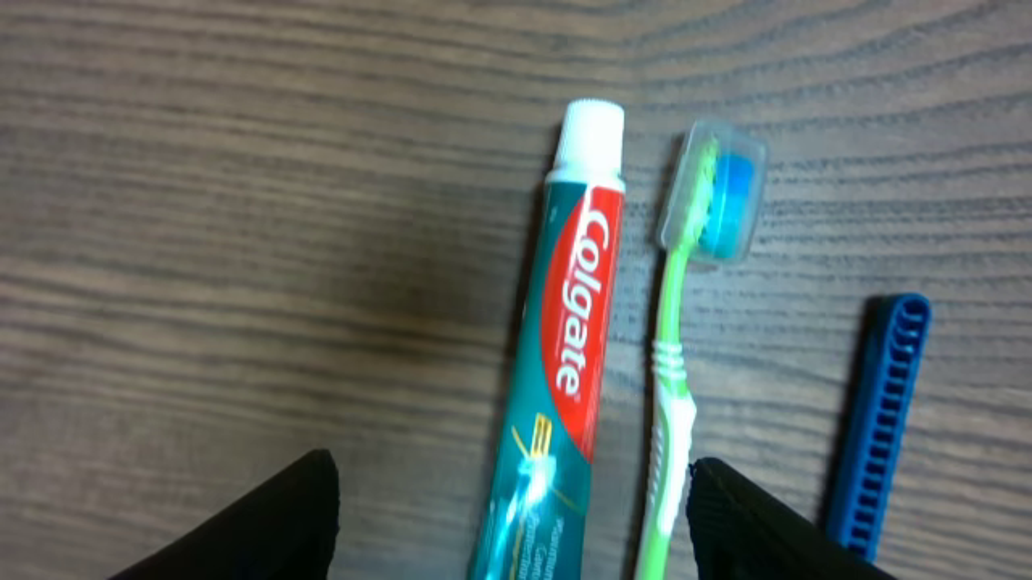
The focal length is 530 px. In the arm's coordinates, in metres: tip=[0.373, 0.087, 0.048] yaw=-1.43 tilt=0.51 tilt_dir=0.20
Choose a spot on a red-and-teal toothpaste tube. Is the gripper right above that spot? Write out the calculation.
Red-and-teal toothpaste tube: pixel (532, 530)
Where the gripper would land: (518, 430)
Error right in the picture ≈ 0.004 m
Error up in the picture ≈ -0.027 m
Picture right, in the arm's axes = (cos(yaw), sin(yaw)) = (cos(-1.43), sin(-1.43)) = (0.140, -0.990)
Picture up, in the arm's axes = (-sin(yaw), cos(yaw)) = (0.990, 0.140)
Move = error right * picture right + error up * picture up = 0.004 * (0.140, -0.990) + (-0.027) * (0.990, 0.140) = (-0.026, -0.008) m
New position = tip + move = (0.373, 0.087) + (-0.026, -0.008) = (0.347, 0.079) m
Distance to move = sqrt((-0.026)^2 + (-0.008)^2) = 0.027 m
Lined up (within 0.02 m)? 0.027 >= 0.02, so no
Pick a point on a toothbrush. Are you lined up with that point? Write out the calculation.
Toothbrush: pixel (711, 210)
Where the gripper would land: (518, 430)
Error right in the picture ≈ 0.049 m
Error up in the picture ≈ 0.057 m
Picture right, in the arm's axes = (cos(yaw), sin(yaw)) = (cos(-1.43), sin(-1.43)) = (0.140, -0.990)
Picture up, in the arm's axes = (-sin(yaw), cos(yaw)) = (0.990, 0.140)
Move = error right * picture right + error up * picture up = 0.049 * (0.140, -0.990) + 0.057 * (0.990, 0.140) = (0.063, -0.041) m
New position = tip + move = (0.373, 0.087) + (0.063, -0.041) = (0.436, 0.046) m
Distance to move = sqrt(0.063^2 + (-0.041)^2) = 0.075 m
Lined up (within 0.02 m)? 0.075 >= 0.02, so no
